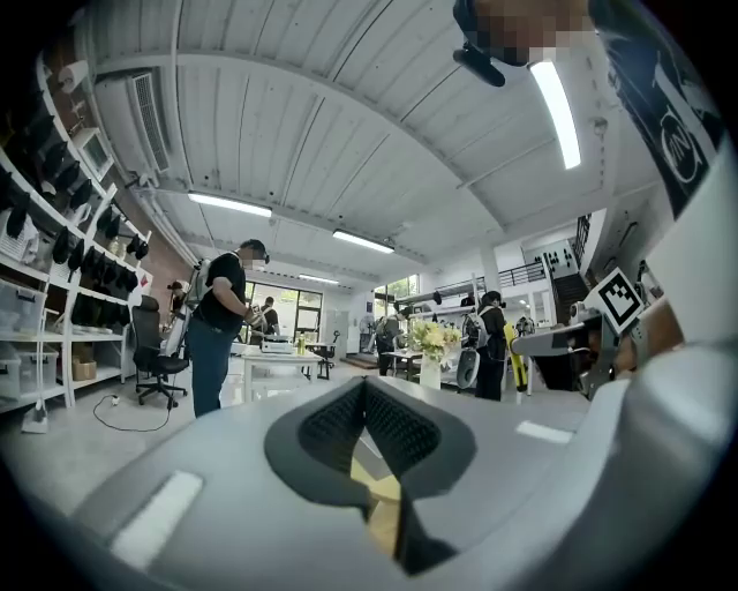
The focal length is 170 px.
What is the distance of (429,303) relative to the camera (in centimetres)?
412.7

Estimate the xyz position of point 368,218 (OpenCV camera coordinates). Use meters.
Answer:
(0.050, -1.369, 3.076)

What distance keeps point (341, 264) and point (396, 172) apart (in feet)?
11.485

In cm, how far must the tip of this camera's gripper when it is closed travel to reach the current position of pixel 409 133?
214.5

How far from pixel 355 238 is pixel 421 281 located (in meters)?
3.480

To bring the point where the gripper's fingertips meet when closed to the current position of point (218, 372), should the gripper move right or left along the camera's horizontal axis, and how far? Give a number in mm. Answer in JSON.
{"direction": "left", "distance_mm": 1220}

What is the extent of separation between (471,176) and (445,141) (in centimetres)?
69.8

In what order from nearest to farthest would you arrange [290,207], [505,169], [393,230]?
1. [505,169]
2. [290,207]
3. [393,230]

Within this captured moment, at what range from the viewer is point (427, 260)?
173.98 inches

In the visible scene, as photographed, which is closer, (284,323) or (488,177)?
(488,177)

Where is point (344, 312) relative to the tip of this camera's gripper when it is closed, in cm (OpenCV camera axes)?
(-75.8, 63.3, 587.8)

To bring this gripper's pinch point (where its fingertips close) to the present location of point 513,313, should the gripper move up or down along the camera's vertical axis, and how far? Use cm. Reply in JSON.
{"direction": "down", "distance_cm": 95.7}

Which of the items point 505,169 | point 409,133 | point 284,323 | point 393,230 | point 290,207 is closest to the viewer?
point 409,133

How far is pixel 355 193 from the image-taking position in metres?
2.475

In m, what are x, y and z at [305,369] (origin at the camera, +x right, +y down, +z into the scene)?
(-1.408, 1.800, 3.724)

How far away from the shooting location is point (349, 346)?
5624 millimetres

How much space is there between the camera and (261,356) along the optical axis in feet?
3.937

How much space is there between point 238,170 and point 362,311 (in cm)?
499.4

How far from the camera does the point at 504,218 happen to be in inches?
105.14

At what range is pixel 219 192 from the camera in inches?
82.28

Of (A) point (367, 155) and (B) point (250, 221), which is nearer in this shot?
(A) point (367, 155)

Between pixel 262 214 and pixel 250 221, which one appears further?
pixel 250 221

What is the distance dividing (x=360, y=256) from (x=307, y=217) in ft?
6.704

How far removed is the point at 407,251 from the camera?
418.6 cm

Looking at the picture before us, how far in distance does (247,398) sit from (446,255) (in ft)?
14.578

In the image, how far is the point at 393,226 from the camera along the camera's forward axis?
3.299m

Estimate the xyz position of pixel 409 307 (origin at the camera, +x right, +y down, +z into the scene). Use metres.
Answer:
(1.079, 0.369, 4.160)
